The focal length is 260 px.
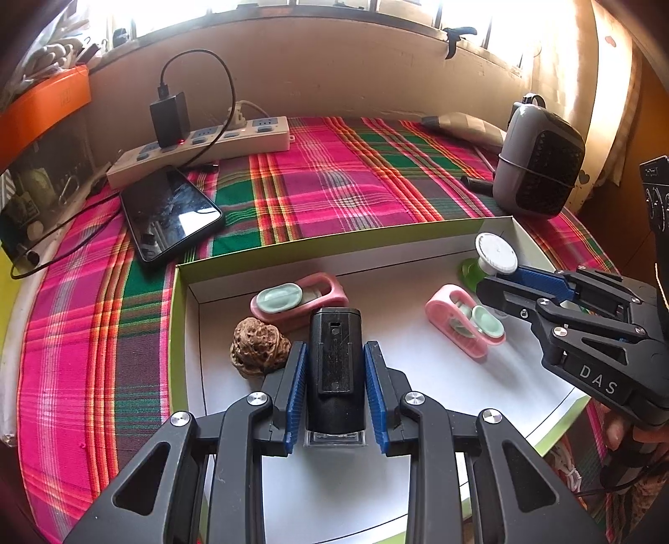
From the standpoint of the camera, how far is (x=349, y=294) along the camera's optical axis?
0.512 feet

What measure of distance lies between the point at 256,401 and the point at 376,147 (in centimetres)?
33.2

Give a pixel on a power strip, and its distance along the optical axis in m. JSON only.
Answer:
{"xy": [200, 143], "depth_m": 0.247}

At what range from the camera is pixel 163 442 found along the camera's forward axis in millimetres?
52

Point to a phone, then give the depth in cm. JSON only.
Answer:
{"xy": [172, 214], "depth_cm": 18.4}

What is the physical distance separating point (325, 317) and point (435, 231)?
9.5 cm

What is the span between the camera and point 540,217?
0.772 feet

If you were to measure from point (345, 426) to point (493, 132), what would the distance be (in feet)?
1.60

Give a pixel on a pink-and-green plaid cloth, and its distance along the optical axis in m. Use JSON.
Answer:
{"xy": [335, 188], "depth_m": 0.227}

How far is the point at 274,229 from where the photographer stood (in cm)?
18.8

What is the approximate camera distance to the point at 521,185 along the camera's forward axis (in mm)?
205

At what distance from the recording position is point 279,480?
3.58 inches

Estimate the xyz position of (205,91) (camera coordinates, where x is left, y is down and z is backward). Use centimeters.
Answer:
(21.6, -32.1, -30.0)

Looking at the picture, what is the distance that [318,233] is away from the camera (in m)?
0.19

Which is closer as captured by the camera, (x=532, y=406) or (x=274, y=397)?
(x=274, y=397)

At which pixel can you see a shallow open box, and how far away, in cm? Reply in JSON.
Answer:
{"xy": [418, 377], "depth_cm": 12.7}

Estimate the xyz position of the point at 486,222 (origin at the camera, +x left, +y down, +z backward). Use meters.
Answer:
(-0.115, -0.047, -0.167)

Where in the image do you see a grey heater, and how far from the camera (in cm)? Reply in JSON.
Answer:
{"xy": [540, 157], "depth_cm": 17.5}

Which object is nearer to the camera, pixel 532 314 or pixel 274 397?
pixel 274 397

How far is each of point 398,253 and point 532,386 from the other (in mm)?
131

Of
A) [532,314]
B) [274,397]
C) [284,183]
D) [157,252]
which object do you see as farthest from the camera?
[284,183]

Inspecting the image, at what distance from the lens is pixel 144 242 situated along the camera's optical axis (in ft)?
0.53

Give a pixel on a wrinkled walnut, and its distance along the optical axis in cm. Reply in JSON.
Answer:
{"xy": [259, 345], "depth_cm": 10.3}
